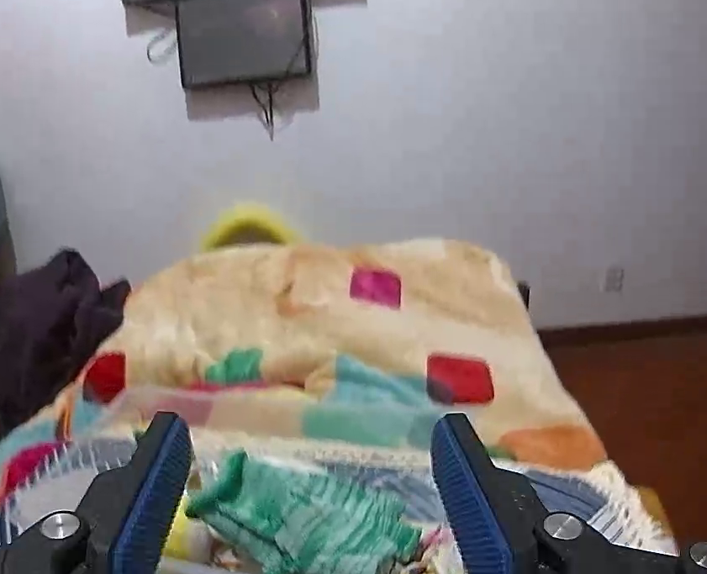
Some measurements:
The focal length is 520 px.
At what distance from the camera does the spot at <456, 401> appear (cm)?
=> 61.1
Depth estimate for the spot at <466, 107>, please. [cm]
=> 152.8
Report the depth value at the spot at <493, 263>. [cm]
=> 93.3
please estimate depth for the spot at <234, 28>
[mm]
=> 1361
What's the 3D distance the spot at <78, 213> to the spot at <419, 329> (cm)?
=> 138.4
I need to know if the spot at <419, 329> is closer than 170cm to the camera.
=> yes
